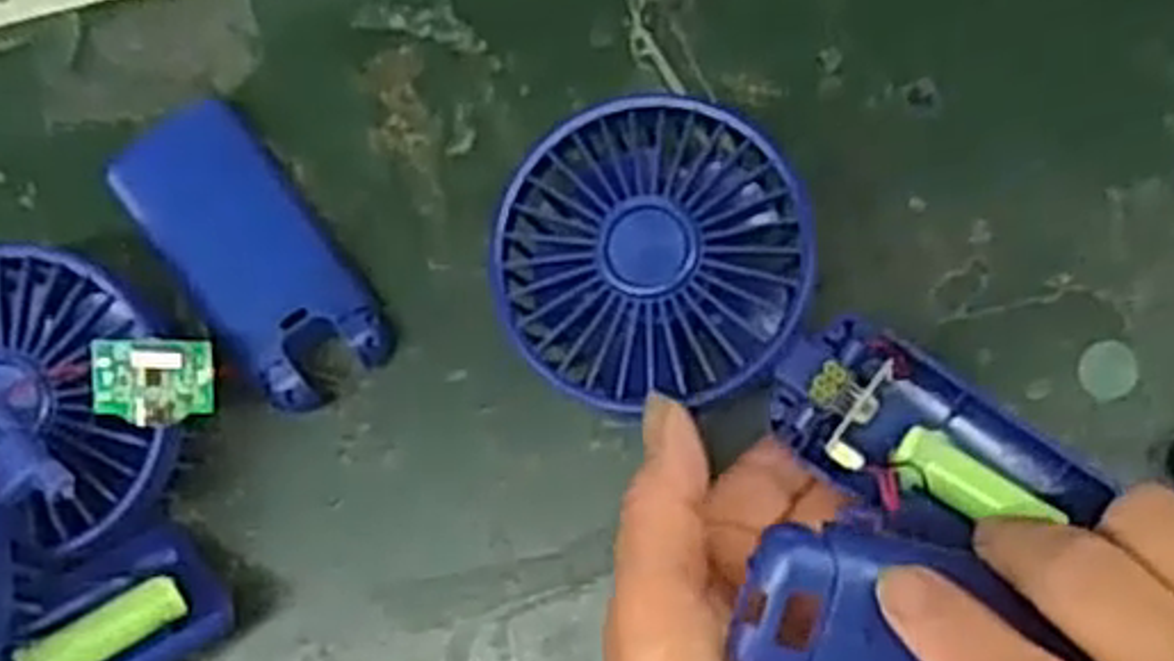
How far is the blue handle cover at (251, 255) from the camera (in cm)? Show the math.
Edge pixels: (135, 139), (326, 399)
Real size: about 9.7 cm
Size in the image = sqrt((326 - 135)^2 + (399 - 139)^2) = 323 px
Focal length: about 1440 px
Distance = focal length * real size / size in the image = 1440 * 9.7 / 323 = 43.2 cm
